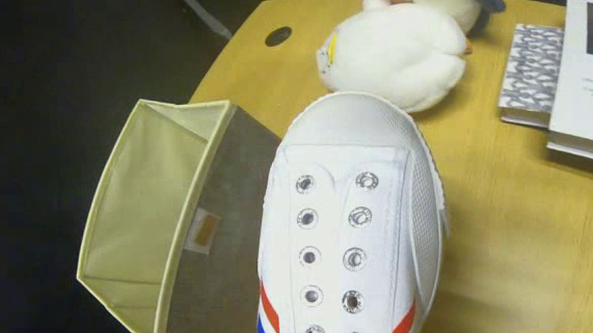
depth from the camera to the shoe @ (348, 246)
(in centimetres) 12.0 centimetres
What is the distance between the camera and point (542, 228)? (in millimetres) 276 millimetres
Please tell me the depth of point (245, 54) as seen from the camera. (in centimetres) 66.9 centimetres
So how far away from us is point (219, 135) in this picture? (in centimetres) 30.5 centimetres
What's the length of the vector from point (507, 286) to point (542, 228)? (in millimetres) 81 millimetres
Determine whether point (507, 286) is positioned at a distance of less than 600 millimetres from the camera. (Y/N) Y
